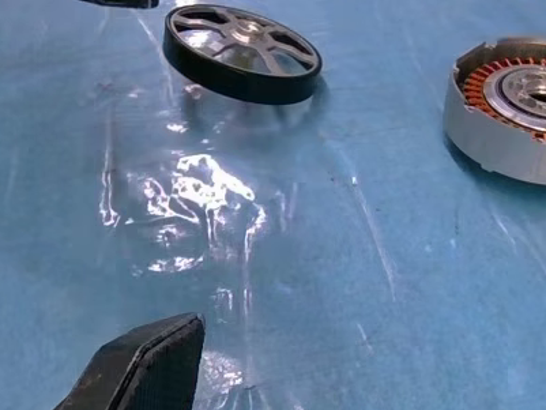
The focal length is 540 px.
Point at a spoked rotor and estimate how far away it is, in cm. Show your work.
Pixel: (240, 53)
Endpoints: (164, 29), (316, 80)
Span in pixels = sqrt((316 - 164)^2 + (80 - 29)^2) = 160 px
Real span: about 7.8 cm
Depth = focal length * real span / span in pixels = 540 * 7.8 / 160 = 26.3 cm
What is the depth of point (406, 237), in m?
0.228
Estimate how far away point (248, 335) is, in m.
0.193
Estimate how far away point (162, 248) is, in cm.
22.0
